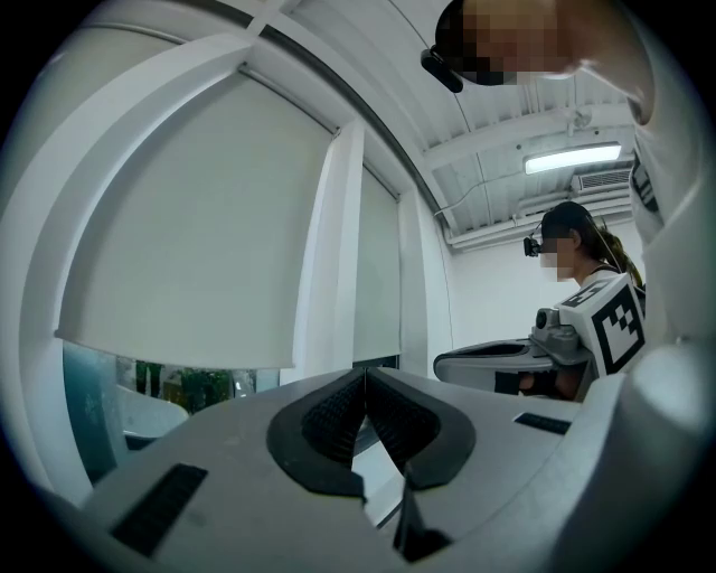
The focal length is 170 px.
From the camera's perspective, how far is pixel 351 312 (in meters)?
0.602

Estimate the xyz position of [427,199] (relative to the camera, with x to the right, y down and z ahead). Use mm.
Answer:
(848, -1112, 1929)

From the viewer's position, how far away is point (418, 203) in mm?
1596

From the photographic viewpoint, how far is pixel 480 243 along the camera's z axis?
92.10 inches

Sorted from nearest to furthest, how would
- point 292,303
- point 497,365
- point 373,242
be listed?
point 497,365 < point 292,303 < point 373,242

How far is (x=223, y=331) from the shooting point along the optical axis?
17.22 inches

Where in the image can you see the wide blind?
(191, 257)

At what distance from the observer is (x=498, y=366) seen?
103 mm

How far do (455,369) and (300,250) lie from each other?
27.89 inches

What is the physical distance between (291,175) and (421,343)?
133.1 cm

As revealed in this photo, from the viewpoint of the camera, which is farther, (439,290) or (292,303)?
(439,290)

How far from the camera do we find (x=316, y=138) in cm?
85.4

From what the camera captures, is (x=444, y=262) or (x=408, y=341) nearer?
(x=408, y=341)

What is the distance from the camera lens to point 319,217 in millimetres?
756

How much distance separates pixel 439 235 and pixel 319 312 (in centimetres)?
205.6

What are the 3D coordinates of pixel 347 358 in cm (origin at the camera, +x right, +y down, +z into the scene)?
(-4.6, 24.3, 54.9)

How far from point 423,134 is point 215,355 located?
213.4 centimetres

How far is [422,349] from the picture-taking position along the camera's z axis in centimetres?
116.9
